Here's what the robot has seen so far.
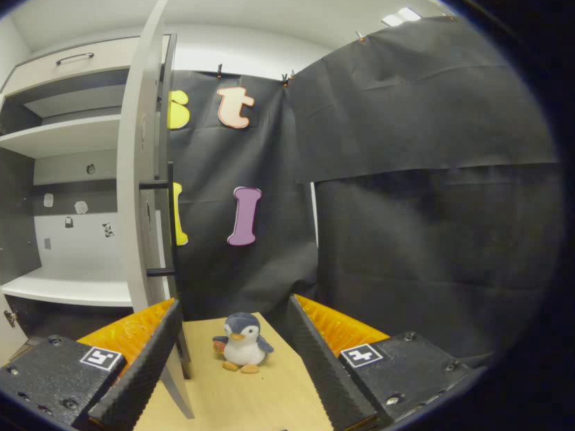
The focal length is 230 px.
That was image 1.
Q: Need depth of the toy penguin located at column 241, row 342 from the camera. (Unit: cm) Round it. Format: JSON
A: {"estimate_cm": 56}
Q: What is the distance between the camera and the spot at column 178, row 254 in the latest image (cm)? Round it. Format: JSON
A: {"estimate_cm": 85}
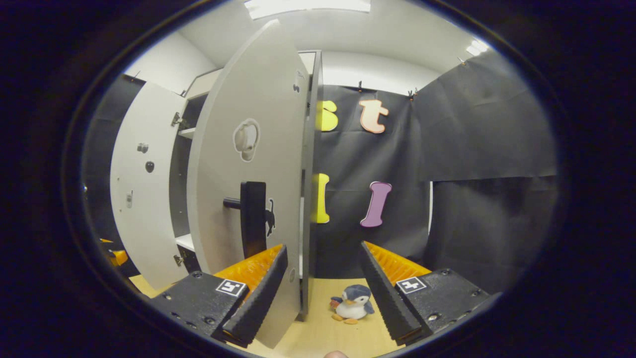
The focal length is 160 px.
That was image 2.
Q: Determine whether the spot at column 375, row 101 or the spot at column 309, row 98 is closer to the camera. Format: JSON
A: {"estimate": "spot at column 309, row 98"}
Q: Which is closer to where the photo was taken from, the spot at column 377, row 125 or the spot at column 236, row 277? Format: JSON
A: {"estimate": "spot at column 236, row 277"}
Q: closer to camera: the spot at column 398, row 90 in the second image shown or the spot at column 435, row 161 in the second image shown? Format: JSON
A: {"estimate": "spot at column 435, row 161 in the second image shown"}
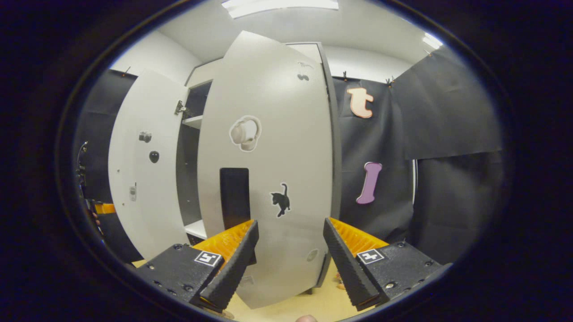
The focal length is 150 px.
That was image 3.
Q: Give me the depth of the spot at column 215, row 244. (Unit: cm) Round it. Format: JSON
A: {"estimate_cm": 9}
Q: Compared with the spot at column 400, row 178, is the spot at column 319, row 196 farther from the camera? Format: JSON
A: {"estimate": false}
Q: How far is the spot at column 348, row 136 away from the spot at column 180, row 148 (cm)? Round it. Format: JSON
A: {"estimate_cm": 88}
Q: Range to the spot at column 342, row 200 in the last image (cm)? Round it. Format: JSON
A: {"estimate_cm": 80}
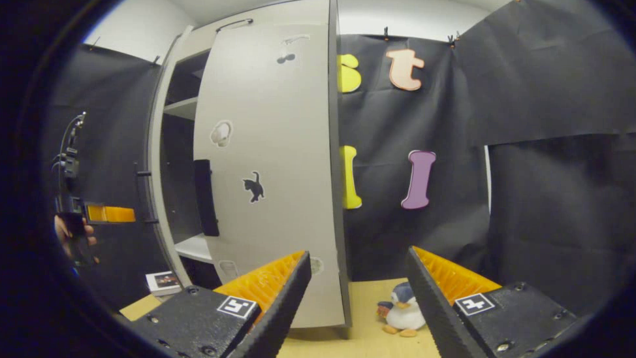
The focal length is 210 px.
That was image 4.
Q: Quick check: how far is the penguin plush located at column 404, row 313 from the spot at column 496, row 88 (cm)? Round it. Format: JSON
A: {"estimate_cm": 98}
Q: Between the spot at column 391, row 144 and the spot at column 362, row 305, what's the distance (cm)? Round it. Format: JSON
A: {"estimate_cm": 79}
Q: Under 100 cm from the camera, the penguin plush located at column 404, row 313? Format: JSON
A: {"estimate": true}
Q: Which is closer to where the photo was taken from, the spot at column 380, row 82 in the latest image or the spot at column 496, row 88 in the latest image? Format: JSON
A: {"estimate": "spot at column 496, row 88 in the latest image"}
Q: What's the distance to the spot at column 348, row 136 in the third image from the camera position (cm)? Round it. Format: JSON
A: {"estimate_cm": 80}
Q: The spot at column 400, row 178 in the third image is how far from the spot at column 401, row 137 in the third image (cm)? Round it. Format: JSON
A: {"estimate_cm": 31}
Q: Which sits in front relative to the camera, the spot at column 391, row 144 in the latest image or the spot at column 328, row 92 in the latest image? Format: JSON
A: {"estimate": "spot at column 328, row 92 in the latest image"}
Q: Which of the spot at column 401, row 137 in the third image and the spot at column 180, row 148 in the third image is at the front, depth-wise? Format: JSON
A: {"estimate": "spot at column 180, row 148 in the third image"}
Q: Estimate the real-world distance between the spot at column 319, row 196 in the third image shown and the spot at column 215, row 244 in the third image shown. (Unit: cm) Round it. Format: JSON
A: {"estimate_cm": 25}
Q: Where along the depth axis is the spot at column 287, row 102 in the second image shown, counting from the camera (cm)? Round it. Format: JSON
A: {"estimate_cm": 26}
